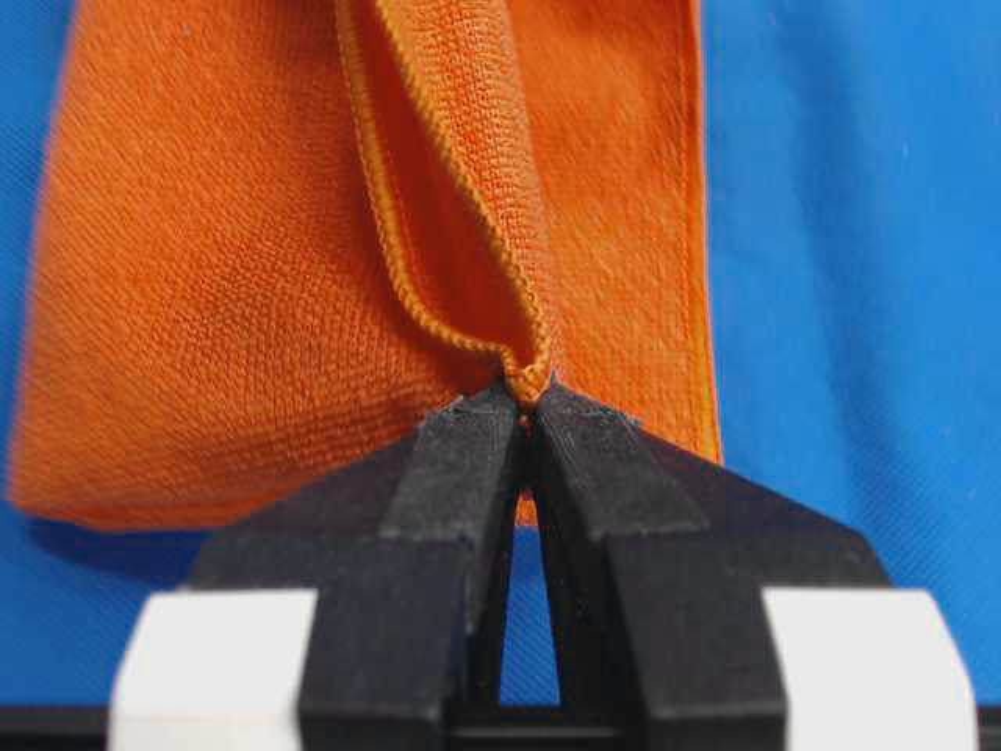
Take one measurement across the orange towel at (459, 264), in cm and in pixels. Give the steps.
Physical span ≈ 13.4 cm
Edge pixels: (36, 264), (704, 264)
Apparent span = 704 - 36 = 668 px
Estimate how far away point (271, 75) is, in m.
0.192
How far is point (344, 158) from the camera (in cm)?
18.4
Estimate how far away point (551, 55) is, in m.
0.224
